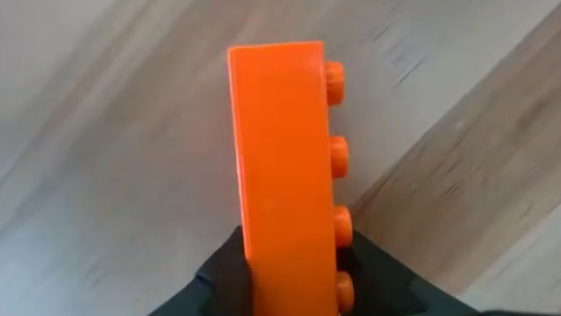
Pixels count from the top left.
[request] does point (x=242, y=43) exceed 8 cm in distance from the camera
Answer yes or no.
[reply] yes
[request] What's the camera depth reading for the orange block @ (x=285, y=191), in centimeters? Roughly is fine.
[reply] approximately 8 cm
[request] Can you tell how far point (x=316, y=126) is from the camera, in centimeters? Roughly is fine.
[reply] approximately 8 cm
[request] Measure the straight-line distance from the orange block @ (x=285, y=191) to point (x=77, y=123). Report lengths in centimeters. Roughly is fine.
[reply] approximately 7 cm
